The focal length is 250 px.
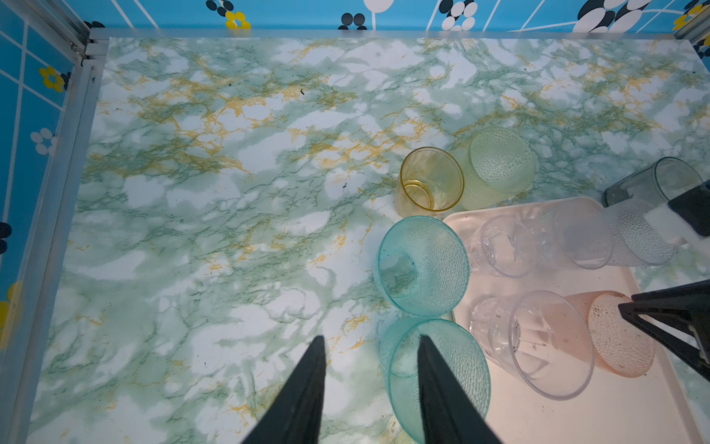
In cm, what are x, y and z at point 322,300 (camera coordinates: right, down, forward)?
(-5.7, 10.6, 29.7)

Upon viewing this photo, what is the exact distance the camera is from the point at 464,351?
194mm

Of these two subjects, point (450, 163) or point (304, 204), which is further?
point (304, 204)

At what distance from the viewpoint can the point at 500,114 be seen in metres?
0.41

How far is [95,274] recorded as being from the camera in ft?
0.90

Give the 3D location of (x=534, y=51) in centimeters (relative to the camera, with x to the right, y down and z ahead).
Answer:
(31.0, -27.4, 47.2)

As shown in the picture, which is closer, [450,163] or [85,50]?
[450,163]

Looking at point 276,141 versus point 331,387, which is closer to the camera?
point 331,387

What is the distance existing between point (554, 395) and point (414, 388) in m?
0.13

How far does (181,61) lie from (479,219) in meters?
0.49

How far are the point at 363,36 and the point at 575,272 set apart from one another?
476 mm

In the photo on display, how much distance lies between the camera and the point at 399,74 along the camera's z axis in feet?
1.35

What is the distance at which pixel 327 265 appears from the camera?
31.0 cm

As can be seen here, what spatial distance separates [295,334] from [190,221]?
18.2 cm

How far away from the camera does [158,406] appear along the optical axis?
249 millimetres

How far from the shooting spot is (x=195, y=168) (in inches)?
12.74

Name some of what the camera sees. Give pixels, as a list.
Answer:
- teal tumbler (460,369)

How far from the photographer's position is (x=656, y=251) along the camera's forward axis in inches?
10.95
